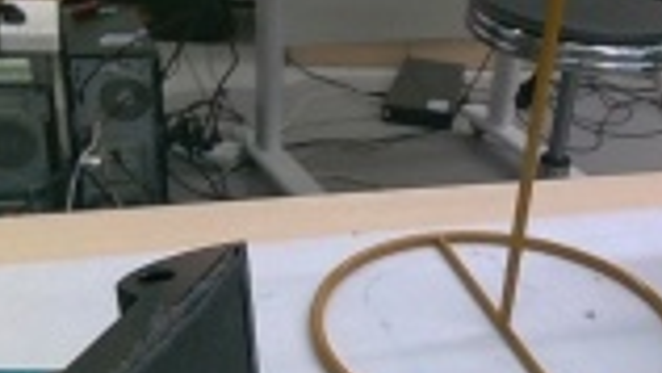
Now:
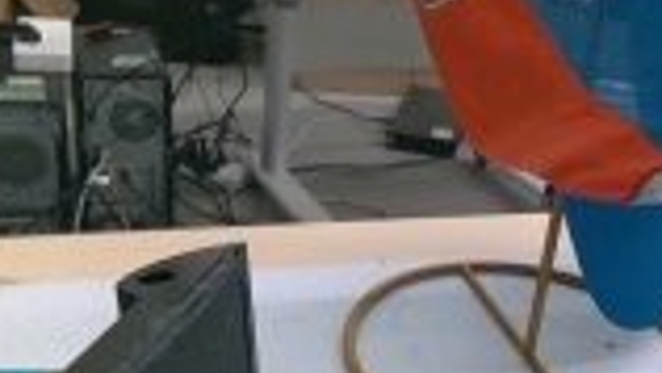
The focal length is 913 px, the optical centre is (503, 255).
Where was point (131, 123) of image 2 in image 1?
[122, 103]
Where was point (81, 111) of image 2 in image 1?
[70, 91]
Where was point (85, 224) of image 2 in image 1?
[77, 205]
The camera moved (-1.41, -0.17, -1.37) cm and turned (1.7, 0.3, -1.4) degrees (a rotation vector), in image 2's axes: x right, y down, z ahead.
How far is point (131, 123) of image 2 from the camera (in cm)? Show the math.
In image 1: (122, 103)
Lens distortion: small
With the camera's turn undone = (122, 103) rotated by (-1.7, -0.3, 1.4) degrees = (122, 121)
Parallax in x = 122 - 131 = -9 px, too small to triangulate
Estimated depth: about 162.6 cm
